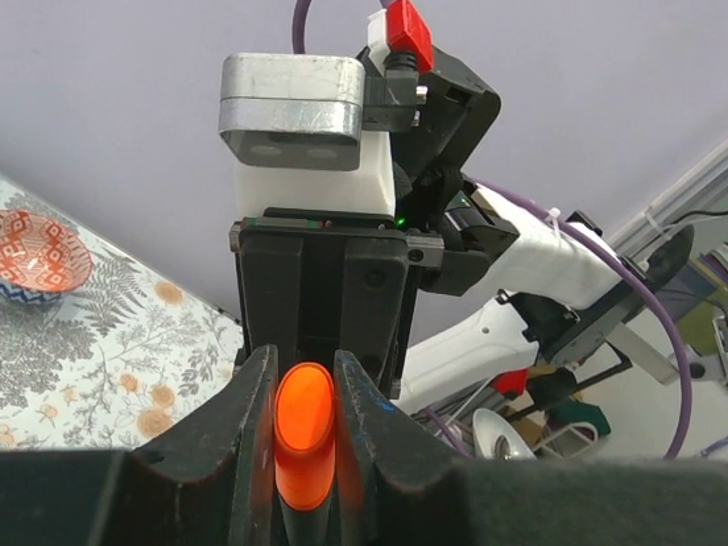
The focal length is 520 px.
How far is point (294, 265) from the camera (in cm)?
17.6
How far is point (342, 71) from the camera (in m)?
0.140
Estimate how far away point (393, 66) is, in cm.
14.3
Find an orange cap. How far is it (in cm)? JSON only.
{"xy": [303, 451], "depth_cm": 12.0}
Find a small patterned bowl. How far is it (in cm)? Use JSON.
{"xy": [32, 260], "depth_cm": 54.6}
